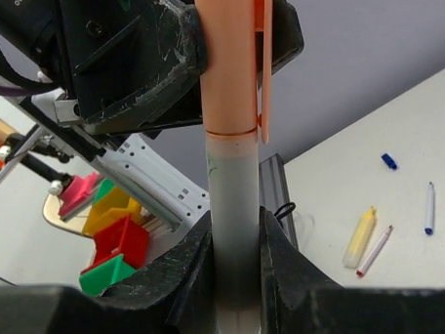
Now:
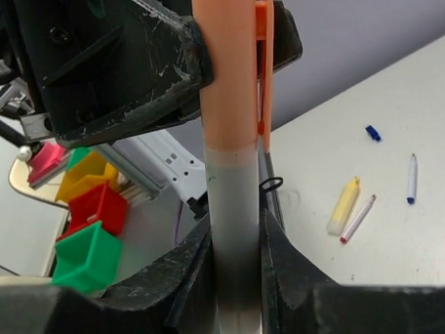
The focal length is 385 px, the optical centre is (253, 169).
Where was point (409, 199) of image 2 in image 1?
[427, 230]
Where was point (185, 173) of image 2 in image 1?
[199, 206]
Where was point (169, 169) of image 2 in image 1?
[182, 205]
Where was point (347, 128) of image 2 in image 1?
[363, 157]
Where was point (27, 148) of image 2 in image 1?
[58, 183]
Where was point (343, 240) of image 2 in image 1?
[359, 274]
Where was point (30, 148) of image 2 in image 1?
[61, 182]
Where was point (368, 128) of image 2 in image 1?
[384, 156]
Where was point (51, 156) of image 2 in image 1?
[80, 190]
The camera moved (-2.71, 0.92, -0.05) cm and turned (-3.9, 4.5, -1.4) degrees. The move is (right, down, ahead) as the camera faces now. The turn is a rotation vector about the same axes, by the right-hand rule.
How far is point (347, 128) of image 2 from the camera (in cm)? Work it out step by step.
Match in image 1: (363, 157)
Lens distortion: small
Corrected for the turn = (363, 157) rotated by (3.9, -4.5, 1.4) degrees = (332, 133)
Disparity in x = 332 - 347 = -15 px
Pixels from centre = 332 - 253 = 79 px
Depth = (focal length * move right - pixels from centre * move ahead) / disparity = (385 * (-2.71) - 79 * (-0.05)) / (-15) = (-1043.35 - (-3.95)) / (-15) = -1039.4 / (-15) = 69.3 cm
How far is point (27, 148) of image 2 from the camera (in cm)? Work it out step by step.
Match in image 1: (58, 183)
Lens distortion: small
Corrected for the turn = (58, 183) rotated by (3.9, -4.5, 1.4) degrees = (18, 151)
Disparity in x = 18 - 27 = -9 px, too small to triangulate
Depth: about 136.1 cm
